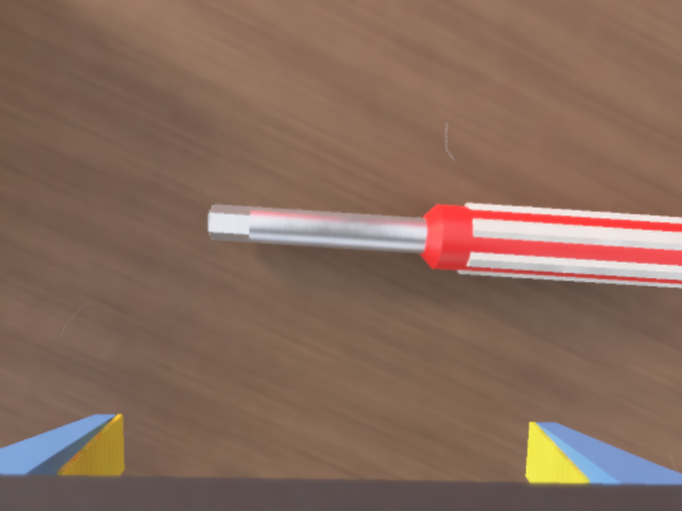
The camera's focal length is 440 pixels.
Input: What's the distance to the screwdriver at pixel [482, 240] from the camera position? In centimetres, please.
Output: 10.2 cm
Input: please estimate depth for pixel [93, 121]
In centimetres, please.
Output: 11.4 cm
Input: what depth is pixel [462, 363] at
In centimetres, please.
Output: 12.2 cm
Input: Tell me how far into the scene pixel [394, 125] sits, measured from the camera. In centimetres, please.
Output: 11.6 cm
